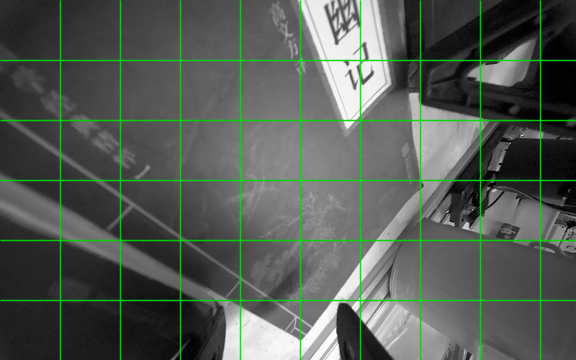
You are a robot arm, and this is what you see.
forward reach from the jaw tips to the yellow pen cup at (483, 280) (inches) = 1.5
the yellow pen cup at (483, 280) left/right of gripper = right
